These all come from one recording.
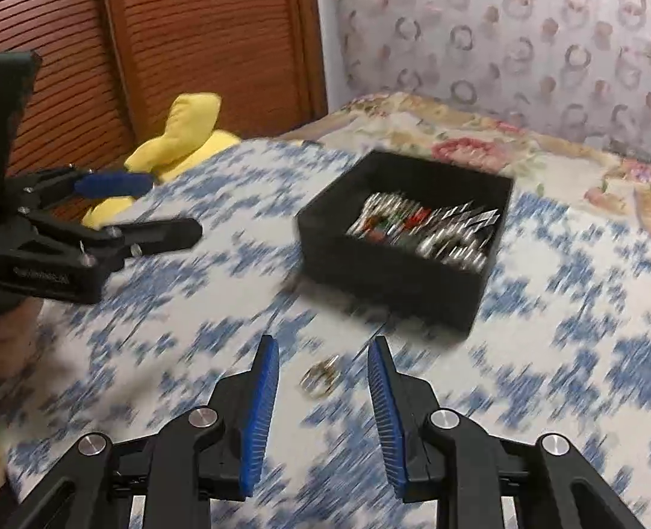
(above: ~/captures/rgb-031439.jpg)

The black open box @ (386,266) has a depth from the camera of 22 cm.
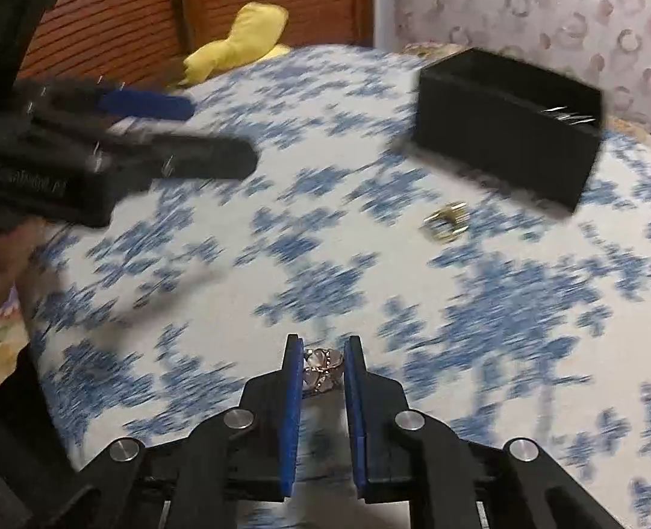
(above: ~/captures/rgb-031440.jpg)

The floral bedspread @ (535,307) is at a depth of 15 cm.
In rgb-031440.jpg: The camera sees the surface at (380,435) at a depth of 8 cm.
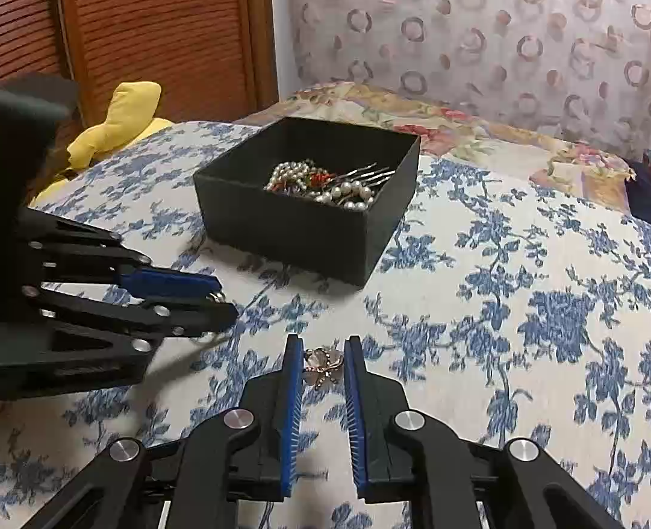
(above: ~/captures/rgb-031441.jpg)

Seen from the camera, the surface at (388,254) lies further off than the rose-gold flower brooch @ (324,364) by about 7 cm.
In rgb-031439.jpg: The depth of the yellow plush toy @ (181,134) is 65 cm.
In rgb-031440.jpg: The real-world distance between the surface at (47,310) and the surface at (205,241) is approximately 10 cm.
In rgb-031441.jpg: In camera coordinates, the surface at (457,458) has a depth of 7 cm.
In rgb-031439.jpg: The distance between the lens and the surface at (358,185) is 31 cm.
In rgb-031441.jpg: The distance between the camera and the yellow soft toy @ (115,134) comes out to 61 cm.
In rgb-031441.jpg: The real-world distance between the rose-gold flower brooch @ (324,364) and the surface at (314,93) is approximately 136 cm.
